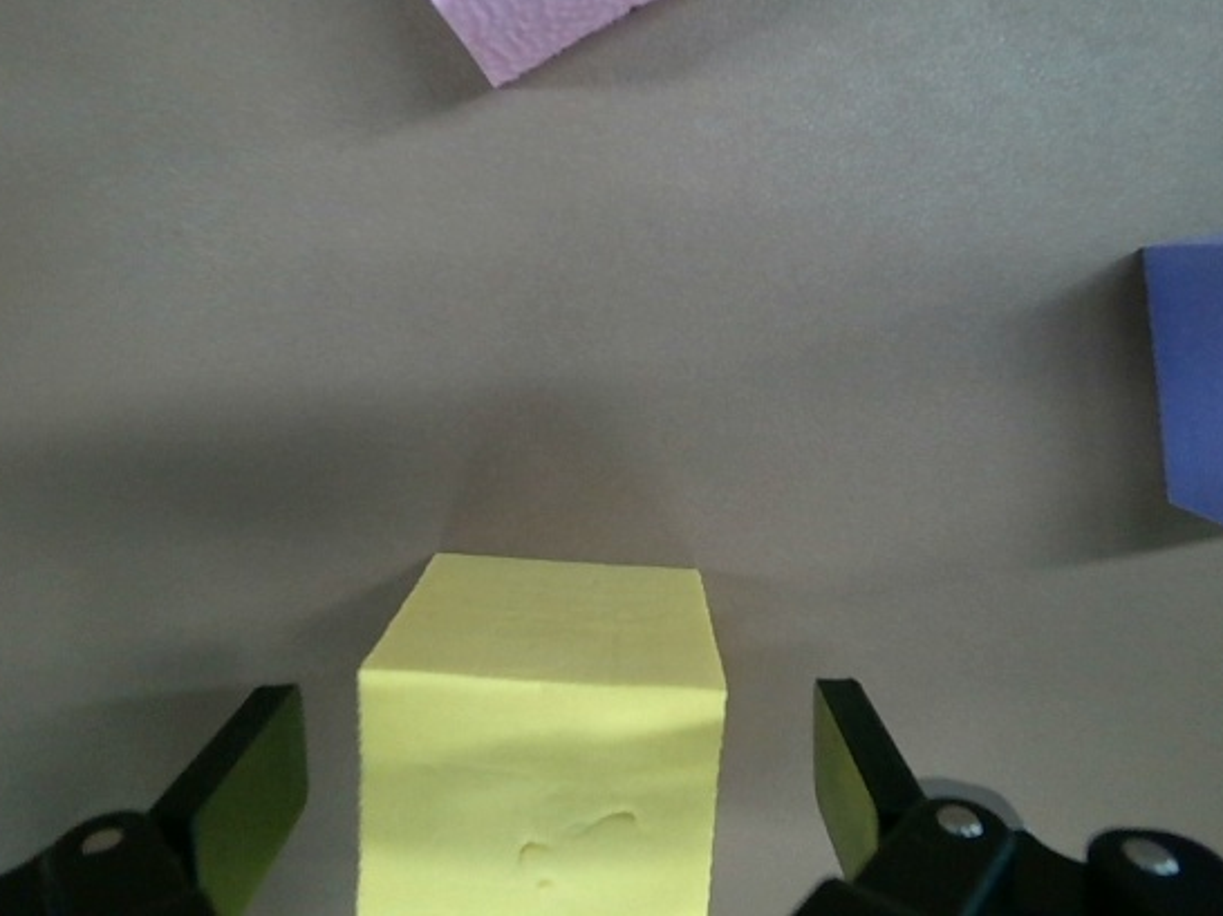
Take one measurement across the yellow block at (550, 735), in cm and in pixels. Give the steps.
Physical size ≈ 6.0 cm
Edges: (361, 735), (720, 735)
Size in the image = 720 - 361 = 359 px
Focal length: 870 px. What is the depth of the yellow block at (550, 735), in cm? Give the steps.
Distance from the camera = focal length · physical size / size in the image = 870 · 6.0 / 359 = 14.5 cm
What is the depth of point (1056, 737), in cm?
20.7
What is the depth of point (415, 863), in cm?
14.6
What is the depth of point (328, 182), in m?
0.192
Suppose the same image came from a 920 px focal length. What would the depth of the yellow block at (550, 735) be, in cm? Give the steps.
Distance from the camera = focal length · physical size / size in the image = 920 · 6.0 / 359 = 15.4 cm
